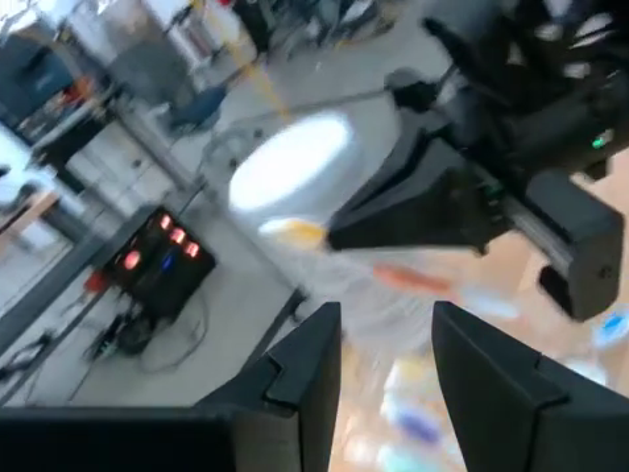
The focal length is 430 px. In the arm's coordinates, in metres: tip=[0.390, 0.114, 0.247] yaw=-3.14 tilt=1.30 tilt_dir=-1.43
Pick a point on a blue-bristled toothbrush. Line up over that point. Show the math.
Blue-bristled toothbrush: at (612, 331)
Spot straight below the gripper: below the image
Offset right in the image ≈ 0.096 m
Offset up in the image ≈ 0.144 m
Image right, in the arm's axes = (cos(yaw), sin(yaw)) = (cos(-3.14), sin(-3.14)) = (-1.000, -0.002)
Image up, in the arm's axes = (-sin(yaw), cos(yaw)) = (0.002, -1.000)
Move = offset right · image right + offset up · image up = 0.096 · (-1.000, -0.002) + 0.144 · (0.002, -1.000) = (-0.096, -0.144) m
Goal = tip + move = (0.390, 0.114) + (-0.096, -0.144) = (0.294, -0.030) m
Length of the move = √((-0.096)² + (-0.144)²) = 0.173 m
Lined up to begin with (within 0.02 m)? 0.173 ≥ 0.02, so no
